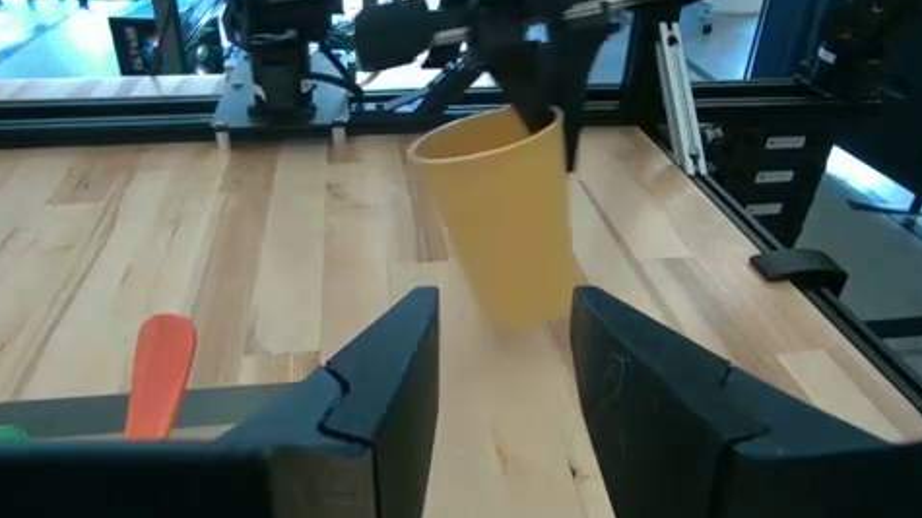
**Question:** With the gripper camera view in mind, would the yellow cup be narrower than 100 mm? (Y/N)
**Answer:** Y

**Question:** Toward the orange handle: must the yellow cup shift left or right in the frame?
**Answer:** left

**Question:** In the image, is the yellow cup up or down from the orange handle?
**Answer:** up

